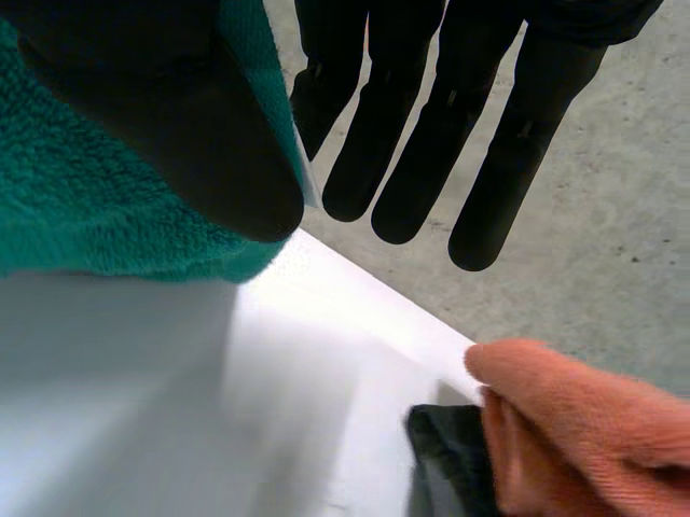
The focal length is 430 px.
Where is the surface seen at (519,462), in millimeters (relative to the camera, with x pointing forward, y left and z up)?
(187, -79, -92)

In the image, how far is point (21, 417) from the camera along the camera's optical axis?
170 mm

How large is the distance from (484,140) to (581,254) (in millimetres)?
193

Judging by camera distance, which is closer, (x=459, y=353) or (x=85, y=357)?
(x=85, y=357)

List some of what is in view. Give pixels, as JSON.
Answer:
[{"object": "towel", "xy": [86, 215]}]

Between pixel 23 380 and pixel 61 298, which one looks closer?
pixel 23 380

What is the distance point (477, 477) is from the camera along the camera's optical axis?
0.230 m

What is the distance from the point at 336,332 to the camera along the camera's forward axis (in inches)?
15.10

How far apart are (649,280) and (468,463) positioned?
1.455 ft

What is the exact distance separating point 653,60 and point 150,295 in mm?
571

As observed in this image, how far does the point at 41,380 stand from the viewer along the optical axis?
0.616ft

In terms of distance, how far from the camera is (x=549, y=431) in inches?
6.98

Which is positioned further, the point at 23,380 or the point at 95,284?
the point at 95,284

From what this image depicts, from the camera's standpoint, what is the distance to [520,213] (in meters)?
0.544

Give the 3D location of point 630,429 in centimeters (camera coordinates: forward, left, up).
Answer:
(13.8, -9.5, -5.7)

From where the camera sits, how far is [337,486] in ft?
0.767

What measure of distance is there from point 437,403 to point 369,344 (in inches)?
3.13

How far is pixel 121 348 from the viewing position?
228 millimetres
